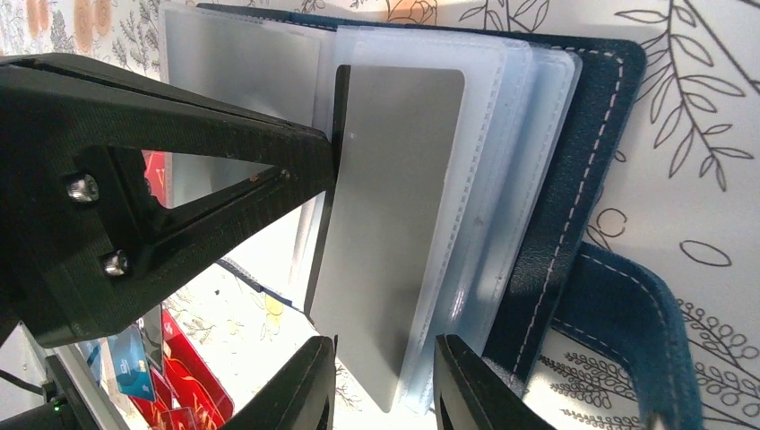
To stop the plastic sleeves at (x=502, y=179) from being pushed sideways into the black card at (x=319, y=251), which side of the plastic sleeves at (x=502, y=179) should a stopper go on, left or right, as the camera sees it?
Left.
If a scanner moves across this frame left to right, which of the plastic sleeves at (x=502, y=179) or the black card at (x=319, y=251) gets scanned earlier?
The black card.
